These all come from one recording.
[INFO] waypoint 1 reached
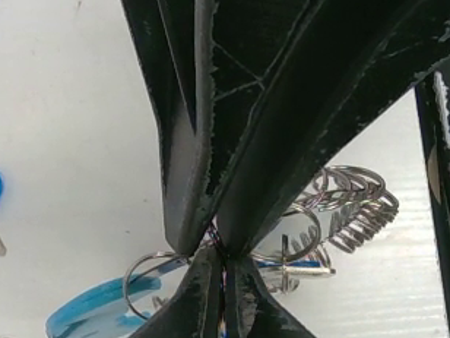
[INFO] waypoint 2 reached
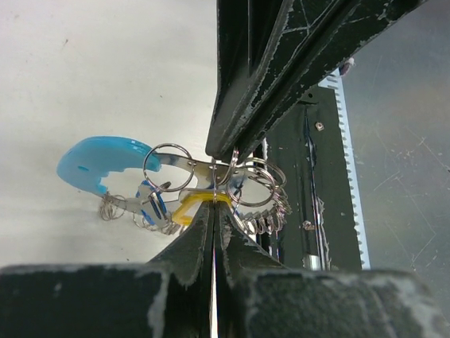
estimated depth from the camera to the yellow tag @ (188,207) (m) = 0.142
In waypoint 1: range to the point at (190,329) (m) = 0.089
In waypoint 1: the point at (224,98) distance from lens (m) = 0.090
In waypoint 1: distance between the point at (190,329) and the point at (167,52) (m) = 0.061
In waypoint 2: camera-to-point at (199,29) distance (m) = 0.373
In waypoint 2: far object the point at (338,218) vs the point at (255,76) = point at (338,218)
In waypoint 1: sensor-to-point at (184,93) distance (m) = 0.105
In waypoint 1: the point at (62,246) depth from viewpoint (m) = 0.330
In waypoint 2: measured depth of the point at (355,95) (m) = 0.431
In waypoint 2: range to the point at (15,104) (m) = 0.272
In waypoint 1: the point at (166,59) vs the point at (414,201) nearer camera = point at (166,59)
